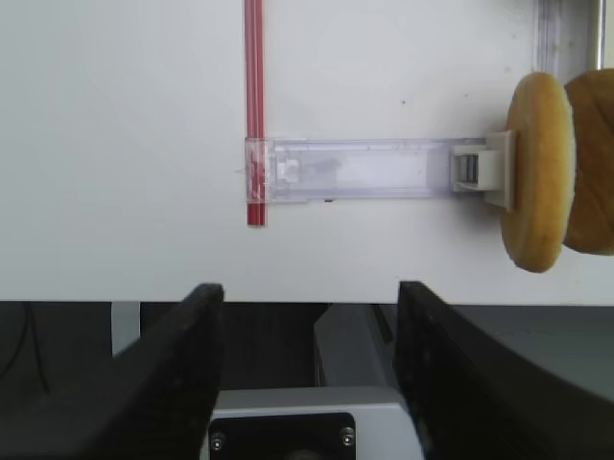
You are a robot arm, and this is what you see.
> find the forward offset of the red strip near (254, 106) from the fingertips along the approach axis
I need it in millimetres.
176mm.
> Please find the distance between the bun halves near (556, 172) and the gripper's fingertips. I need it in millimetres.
118mm.
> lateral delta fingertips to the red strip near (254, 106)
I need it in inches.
Left 1.2in.
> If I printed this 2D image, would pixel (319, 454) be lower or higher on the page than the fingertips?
Lower.
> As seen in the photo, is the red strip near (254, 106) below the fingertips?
No.
